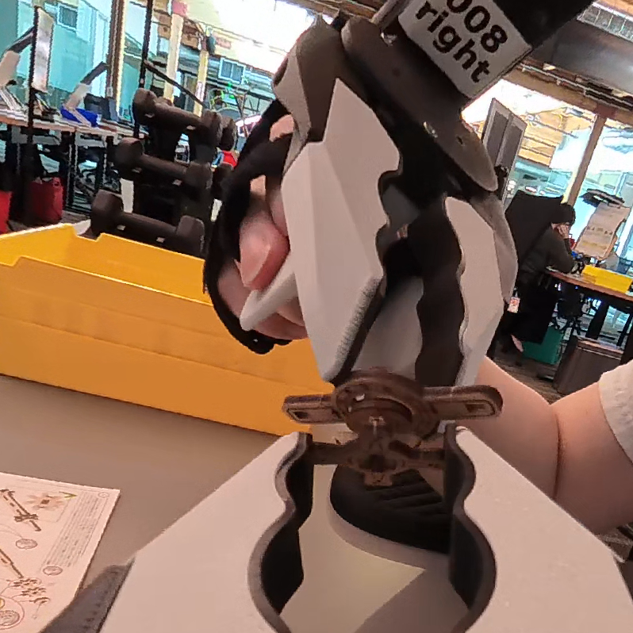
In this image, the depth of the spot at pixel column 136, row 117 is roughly 1250 mm.
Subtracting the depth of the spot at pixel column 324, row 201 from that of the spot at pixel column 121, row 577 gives -79 mm.
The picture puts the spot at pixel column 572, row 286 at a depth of 4835 mm.
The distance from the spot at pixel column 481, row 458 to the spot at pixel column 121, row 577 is 65 mm.
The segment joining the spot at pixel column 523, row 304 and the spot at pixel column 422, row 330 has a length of 4739 mm.
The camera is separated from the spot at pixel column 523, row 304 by 4678 mm.
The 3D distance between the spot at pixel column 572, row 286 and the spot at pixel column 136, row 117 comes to 4225 mm.
